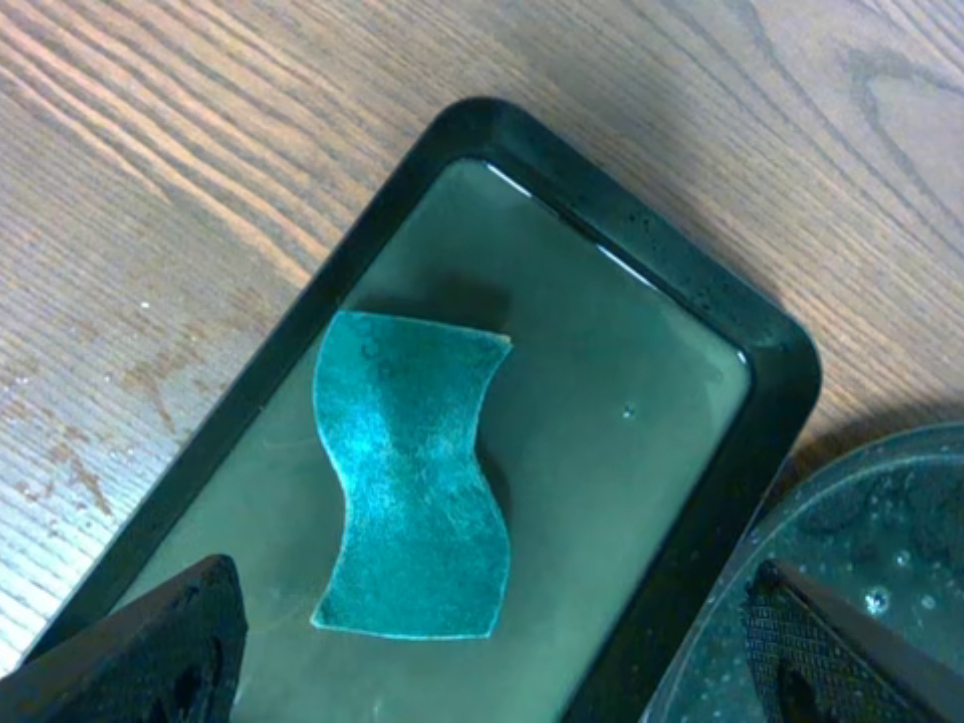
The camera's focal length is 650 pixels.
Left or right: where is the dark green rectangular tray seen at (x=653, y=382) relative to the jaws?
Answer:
Hmm, right.
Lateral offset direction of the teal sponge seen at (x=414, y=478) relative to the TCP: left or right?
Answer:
The answer is left.
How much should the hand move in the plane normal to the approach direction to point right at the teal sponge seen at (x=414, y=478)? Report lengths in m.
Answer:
In the gripper's own frame, pointing the fingers straight at the teal sponge seen at (x=414, y=478) calls for a shift of 0.029 m left and 0.069 m down.
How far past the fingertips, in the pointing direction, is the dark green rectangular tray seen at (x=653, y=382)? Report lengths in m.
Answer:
The dark green rectangular tray seen at (x=653, y=382): 0.186 m.
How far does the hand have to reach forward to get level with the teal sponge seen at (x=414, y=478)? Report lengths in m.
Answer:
0.122 m forward.
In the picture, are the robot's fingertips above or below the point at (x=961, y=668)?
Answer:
In the picture, the robot's fingertips are above the point at (x=961, y=668).
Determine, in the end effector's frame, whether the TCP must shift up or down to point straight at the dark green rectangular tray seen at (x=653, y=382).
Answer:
In gripper coordinates, pointing straight at the dark green rectangular tray seen at (x=653, y=382) requires the gripper to move down.
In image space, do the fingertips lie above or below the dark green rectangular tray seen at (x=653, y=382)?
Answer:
The fingertips appear below the dark green rectangular tray seen at (x=653, y=382) in the 2D image.
